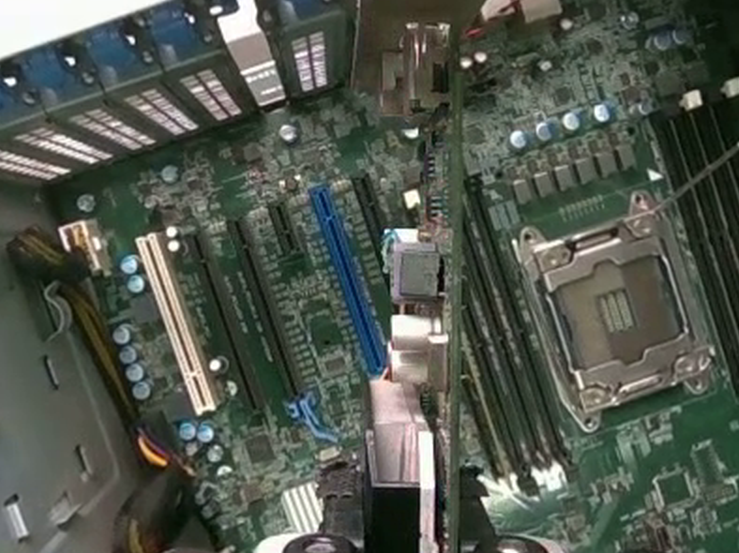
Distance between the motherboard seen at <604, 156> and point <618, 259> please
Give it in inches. approximately 1.9 in
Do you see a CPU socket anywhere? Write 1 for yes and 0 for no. 1
